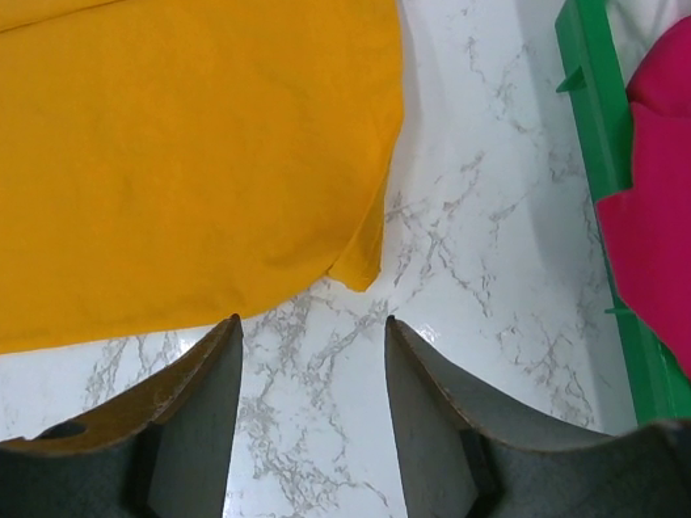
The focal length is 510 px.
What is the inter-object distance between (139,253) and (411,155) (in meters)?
0.170

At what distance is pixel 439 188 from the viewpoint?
0.298 metres

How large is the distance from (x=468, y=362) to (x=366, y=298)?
66 mm

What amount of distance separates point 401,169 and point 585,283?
0.120m

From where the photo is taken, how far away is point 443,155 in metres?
0.300

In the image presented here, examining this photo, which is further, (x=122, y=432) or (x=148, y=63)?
(x=148, y=63)

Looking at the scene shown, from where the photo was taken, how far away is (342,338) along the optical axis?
0.291 metres

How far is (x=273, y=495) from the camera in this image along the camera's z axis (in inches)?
11.13

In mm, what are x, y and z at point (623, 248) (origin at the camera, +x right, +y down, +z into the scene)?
(114, -4, 215)

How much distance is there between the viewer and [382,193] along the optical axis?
26.5 cm

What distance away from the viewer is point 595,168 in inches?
11.08

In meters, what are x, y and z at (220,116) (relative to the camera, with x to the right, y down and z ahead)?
(-0.075, -0.086, 0.306)

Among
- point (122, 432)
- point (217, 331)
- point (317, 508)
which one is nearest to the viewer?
point (122, 432)

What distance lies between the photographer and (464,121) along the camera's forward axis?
301 millimetres

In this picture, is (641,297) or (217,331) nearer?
(217,331)

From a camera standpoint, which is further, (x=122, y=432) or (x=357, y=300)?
(x=357, y=300)

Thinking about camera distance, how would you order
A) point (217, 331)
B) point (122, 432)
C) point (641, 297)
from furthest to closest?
point (641, 297), point (217, 331), point (122, 432)

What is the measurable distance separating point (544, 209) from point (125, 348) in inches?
10.04

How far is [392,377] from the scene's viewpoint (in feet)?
0.441

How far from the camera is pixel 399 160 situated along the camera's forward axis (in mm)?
300

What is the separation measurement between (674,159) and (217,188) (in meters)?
0.227

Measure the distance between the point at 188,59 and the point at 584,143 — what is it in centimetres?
23.8

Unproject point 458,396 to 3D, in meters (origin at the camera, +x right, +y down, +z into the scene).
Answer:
(0.020, 0.024, 0.090)
